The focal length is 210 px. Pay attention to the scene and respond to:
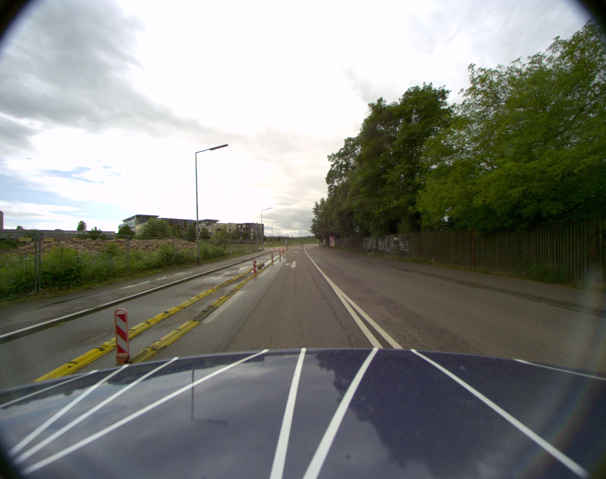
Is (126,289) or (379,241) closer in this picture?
(126,289)

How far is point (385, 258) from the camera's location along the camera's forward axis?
712 inches

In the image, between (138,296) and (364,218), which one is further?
(364,218)

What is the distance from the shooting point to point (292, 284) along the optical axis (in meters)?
8.63

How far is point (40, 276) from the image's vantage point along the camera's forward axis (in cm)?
670

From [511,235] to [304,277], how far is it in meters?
8.87

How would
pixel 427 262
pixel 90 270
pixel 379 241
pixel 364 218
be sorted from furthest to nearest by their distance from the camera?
1. pixel 379 241
2. pixel 364 218
3. pixel 427 262
4. pixel 90 270

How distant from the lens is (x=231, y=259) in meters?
22.2

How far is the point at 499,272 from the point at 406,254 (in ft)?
22.4

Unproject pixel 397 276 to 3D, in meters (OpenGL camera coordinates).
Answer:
(4.62, -1.71, -10.57)

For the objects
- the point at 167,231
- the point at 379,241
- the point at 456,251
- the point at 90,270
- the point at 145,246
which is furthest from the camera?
the point at 167,231

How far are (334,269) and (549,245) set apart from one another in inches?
359

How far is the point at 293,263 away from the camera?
57.5ft

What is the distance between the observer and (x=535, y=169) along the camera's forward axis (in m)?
5.60

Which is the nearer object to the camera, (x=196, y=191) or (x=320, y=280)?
(x=320, y=280)

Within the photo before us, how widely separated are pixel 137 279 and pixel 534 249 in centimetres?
1641

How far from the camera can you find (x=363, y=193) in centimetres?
1506

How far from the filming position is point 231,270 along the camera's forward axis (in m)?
14.1

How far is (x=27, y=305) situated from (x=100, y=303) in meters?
1.77

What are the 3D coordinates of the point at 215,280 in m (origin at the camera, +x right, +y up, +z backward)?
(-4.33, -1.88, -10.34)

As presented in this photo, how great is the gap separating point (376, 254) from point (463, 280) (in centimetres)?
1222

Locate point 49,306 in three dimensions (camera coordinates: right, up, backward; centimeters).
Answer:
(-722, -181, -602)

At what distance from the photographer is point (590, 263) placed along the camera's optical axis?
6457 mm
